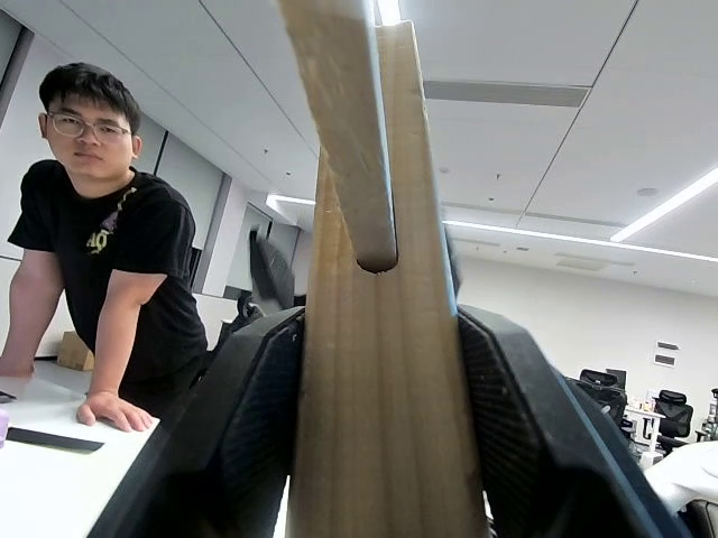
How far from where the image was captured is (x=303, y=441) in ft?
0.248

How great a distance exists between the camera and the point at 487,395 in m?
0.069

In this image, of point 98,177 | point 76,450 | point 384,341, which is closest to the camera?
point 384,341

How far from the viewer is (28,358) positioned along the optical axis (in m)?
0.928

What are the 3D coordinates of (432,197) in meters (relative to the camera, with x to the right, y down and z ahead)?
(0.018, -0.028, 0.102)

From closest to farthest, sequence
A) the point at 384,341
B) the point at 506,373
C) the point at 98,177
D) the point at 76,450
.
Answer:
the point at 506,373 → the point at 384,341 → the point at 76,450 → the point at 98,177

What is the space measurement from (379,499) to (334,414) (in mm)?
19

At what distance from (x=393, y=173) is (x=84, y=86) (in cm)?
94.1

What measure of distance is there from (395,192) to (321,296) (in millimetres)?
40

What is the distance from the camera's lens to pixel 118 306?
2.764 feet

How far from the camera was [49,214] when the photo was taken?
87.0cm

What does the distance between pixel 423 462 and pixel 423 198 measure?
0.070m

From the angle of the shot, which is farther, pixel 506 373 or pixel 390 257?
pixel 390 257

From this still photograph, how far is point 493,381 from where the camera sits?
0.216 feet

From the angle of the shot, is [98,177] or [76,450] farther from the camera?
[98,177]

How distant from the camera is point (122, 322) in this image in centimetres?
84.8

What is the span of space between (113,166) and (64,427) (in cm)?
58.4

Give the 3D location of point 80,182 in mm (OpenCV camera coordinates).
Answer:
(-696, -264, 816)

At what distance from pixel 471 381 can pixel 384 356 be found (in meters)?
0.021

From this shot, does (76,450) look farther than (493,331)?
Yes

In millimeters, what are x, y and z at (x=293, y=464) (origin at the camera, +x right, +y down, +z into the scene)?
(-17, 38, 75)

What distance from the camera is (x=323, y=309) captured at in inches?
3.46

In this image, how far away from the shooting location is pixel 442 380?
3.07 inches
